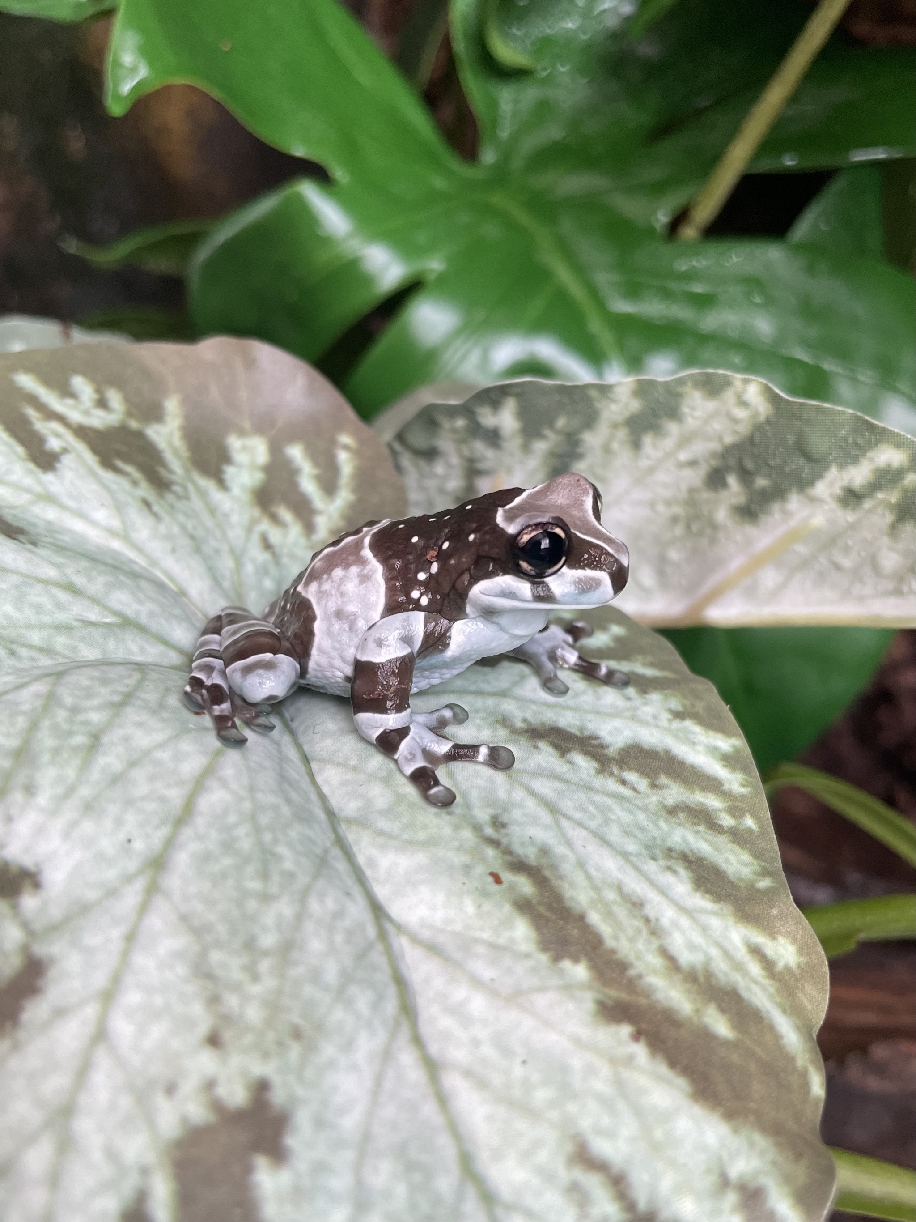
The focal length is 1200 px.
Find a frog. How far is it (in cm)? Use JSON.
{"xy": [419, 622], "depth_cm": 9.7}
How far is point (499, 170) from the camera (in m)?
0.14
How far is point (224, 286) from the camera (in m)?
0.14
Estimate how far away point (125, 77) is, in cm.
10.0
